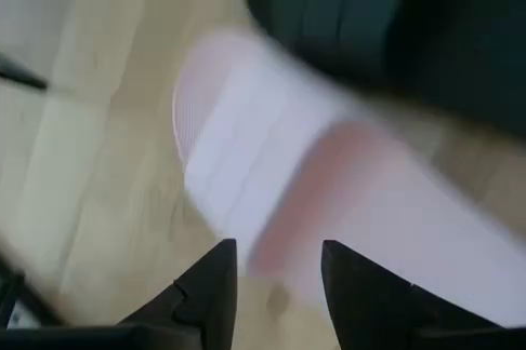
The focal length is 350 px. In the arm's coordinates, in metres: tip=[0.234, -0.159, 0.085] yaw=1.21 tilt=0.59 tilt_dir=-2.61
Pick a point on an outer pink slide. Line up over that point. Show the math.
Outer pink slide: at (360, 203)
Spot straight below the gripper: (346, 233)
Error right in the picture ≈ 0.008 m
Error up in the picture ≈ 0.016 m
Picture right, in the arm's axes = (cos(yaw), sin(yaw)) = (cos(1.21), sin(1.21)) = (0.353, 0.936)
Picture up, in the arm's axes = (-sin(yaw), cos(yaw)) = (-0.936, 0.353)
Move = error right × picture right + error up × picture up = 0.008 × (0.353, 0.936) + 0.016 × (-0.936, 0.353) = (-0.012, 0.013) m
Goal = tip + move = (0.234, -0.159) + (-0.012, 0.013) = (0.222, -0.146) m
Length of the move = √((-0.012)² + 0.013²) = 0.018 m
Lined up already (within 0.02 m)? 0.018 < 0.02, so yes
